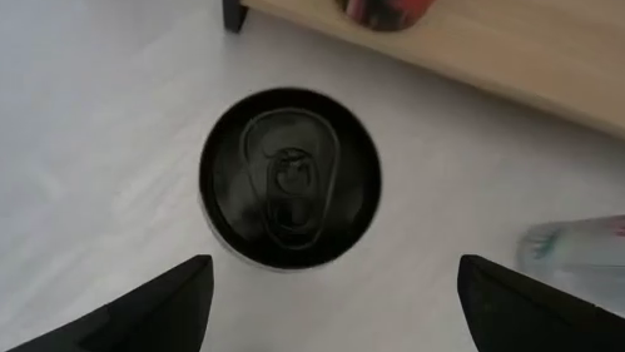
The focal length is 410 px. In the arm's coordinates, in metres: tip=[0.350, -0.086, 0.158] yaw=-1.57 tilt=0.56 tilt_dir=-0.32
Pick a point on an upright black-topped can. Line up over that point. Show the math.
Upright black-topped can: at (291, 177)
Spot straight below the gripper: (329, 271)
Gap right in the image ≈ -0.011 m
Gap up in the image ≈ 0.026 m
Image right, in the arm's axes = (cos(yaw), sin(yaw)) = (cos(-1.57), sin(-1.57)) = (0.001, -1.000)
Image up, in the arm's axes = (-sin(yaw), cos(yaw)) = (1.000, 0.001)
Move = gap right × image right + gap up × image up = -0.011 × (0.001, -1.000) + 0.026 × (1.000, 0.001) = (0.026, 0.011) m
Target = tip + move = (0.350, -0.086) + (0.026, 0.011) = (0.376, -0.075) m
Distance to move = √(0.026² + 0.011²) = 0.028 m
Lined up to begin with (within 0.02 m)? 0.028 ≥ 0.02, so no
